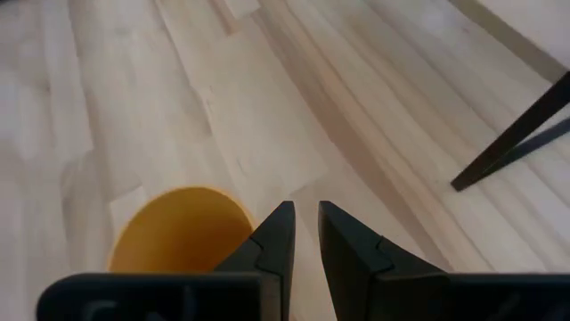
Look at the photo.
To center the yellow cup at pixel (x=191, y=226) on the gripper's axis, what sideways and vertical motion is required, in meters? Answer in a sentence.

To line the gripper up with the yellow cup at pixel (x=191, y=226) in its own frame, it should move 0.077 meters left and 0.062 meters down.

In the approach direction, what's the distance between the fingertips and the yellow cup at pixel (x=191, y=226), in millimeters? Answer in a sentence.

Projected onto the approach axis, the distance from the fingertips to the yellow cup at pixel (x=191, y=226) comes to 84 millimeters.

